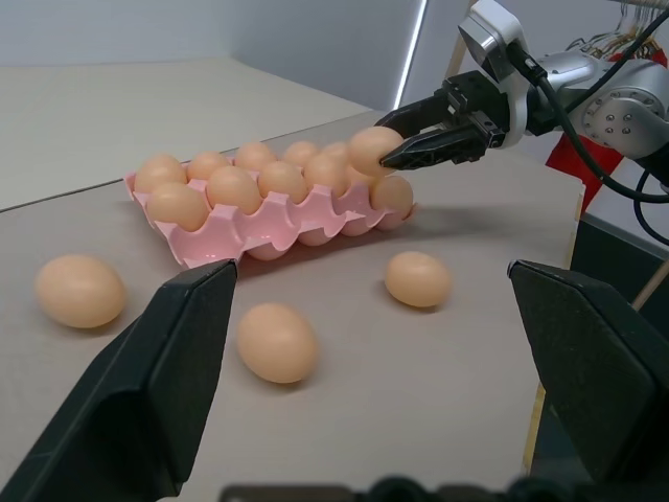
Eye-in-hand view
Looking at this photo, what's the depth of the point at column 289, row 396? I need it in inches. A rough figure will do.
Approximately 9 in.
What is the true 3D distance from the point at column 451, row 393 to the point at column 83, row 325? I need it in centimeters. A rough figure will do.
Approximately 21 cm.
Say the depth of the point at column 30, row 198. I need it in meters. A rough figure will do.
Approximately 0.32 m.
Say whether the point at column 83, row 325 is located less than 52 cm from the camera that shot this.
Yes.
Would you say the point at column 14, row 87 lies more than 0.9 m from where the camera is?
No.
